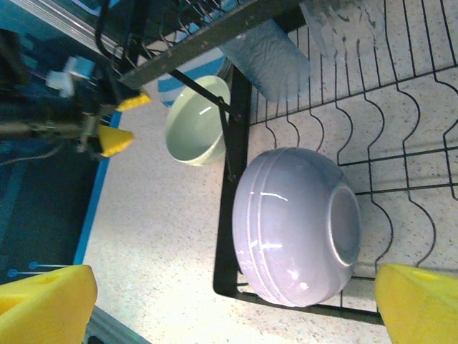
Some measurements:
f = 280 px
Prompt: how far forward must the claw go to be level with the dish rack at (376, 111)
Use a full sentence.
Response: Along where the gripper points, the separation between its tips and the dish rack at (376, 111) is 27.2 cm.

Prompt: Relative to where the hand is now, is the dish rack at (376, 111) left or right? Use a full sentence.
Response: The lateral correction needed for the dish rack at (376, 111) is to the right.

